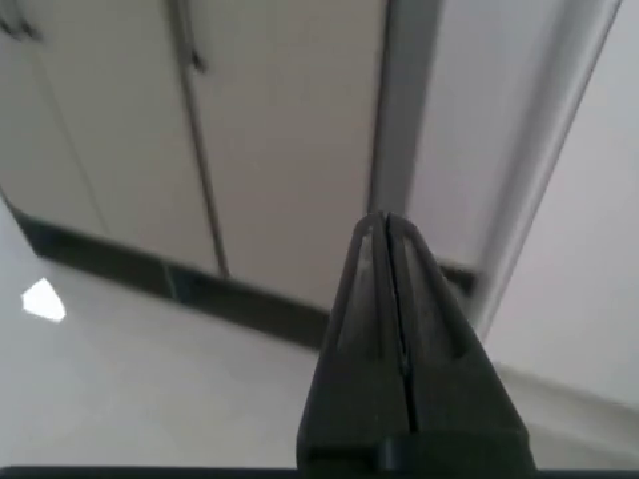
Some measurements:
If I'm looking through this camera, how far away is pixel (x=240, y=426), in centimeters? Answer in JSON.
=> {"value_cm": 71.9}
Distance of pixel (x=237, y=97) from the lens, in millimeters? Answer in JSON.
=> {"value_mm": 543}
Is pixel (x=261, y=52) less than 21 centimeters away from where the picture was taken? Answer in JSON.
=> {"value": false}
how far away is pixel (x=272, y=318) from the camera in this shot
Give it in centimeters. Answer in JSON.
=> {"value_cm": 84.2}
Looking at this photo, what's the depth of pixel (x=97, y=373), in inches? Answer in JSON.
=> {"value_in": 31.7}
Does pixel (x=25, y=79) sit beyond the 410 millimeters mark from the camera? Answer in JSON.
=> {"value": true}
